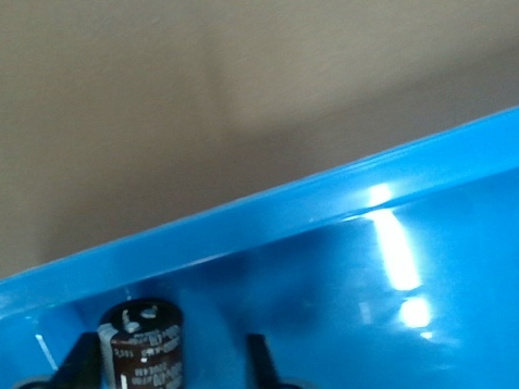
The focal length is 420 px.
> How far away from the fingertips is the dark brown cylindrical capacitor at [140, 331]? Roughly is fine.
4 cm.
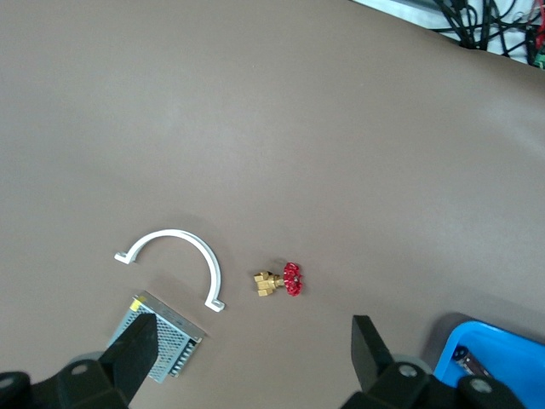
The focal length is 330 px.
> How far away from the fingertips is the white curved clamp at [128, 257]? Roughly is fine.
45 cm.
